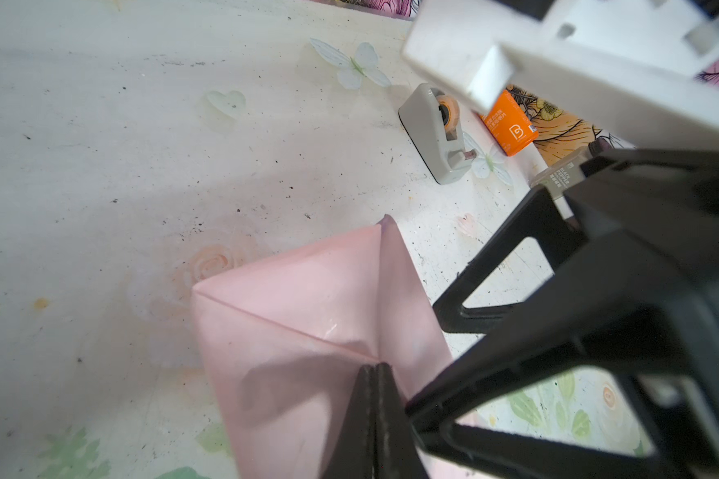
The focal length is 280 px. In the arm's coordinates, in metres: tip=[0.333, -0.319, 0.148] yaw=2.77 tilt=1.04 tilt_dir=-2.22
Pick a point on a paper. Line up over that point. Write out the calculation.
Paper: pixel (317, 328)
Spot straight below the gripper: (292, 388)
Gap right in the image: about -0.019 m (as if seen from straight overhead; perspective puts the point's pixel right of the landing spot)
Gap up in the image: about 0.016 m
Image right, in the arm's axes = (cos(yaw), sin(yaw)) = (cos(2.77), sin(2.77)) = (-0.932, 0.363)
Image up, in the arm's axes = (-sin(yaw), cos(yaw)) = (-0.363, -0.932)
Move = gap right * image right + gap up * image up = -0.019 * (-0.932, 0.363) + 0.016 * (-0.363, -0.932) = (0.012, -0.022) m
Target = tip + move = (0.333, -0.319) + (0.012, -0.022) = (0.345, -0.341) m
Distance to move = sqrt(0.012^2 + (-0.022)^2) = 0.025 m
Lined up before moving (within 0.02 m)? 0.025 >= 0.02, so no
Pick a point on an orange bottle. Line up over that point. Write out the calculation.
Orange bottle: pixel (509, 124)
Spot straight below the gripper: (292, 388)
Gap right in the image: about 0.279 m
Gap up in the image: about 0.341 m
Image right, in the arm's axes = (cos(yaw), sin(yaw)) = (cos(2.77), sin(2.77)) = (-0.932, 0.363)
Image up, in the arm's axes = (-sin(yaw), cos(yaw)) = (-0.363, -0.932)
Move = gap right * image right + gap up * image up = 0.279 * (-0.932, 0.363) + 0.341 * (-0.363, -0.932) = (-0.384, -0.217) m
Target = tip + move = (0.333, -0.319) + (-0.384, -0.217) = (-0.051, -0.536) m
Distance to move = sqrt((-0.384)^2 + (-0.217)^2) = 0.441 m
Lined up before moving (within 0.02 m)? 0.441 >= 0.02, so no
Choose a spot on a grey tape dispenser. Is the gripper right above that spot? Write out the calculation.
Grey tape dispenser: pixel (439, 132)
Spot straight below the gripper: (292, 388)
Gap right in the image: about 0.135 m
Gap up in the image: about 0.261 m
Image right, in the arm's axes = (cos(yaw), sin(yaw)) = (cos(2.77), sin(2.77)) = (-0.932, 0.363)
Image up, in the arm's axes = (-sin(yaw), cos(yaw)) = (-0.363, -0.932)
Move = gap right * image right + gap up * image up = 0.135 * (-0.932, 0.363) + 0.261 * (-0.363, -0.932) = (-0.221, -0.194) m
Target = tip + move = (0.333, -0.319) + (-0.221, -0.194) = (0.112, -0.513) m
Distance to move = sqrt((-0.221)^2 + (-0.194)^2) = 0.294 m
Lined up (within 0.02 m)? 0.294 >= 0.02, so no
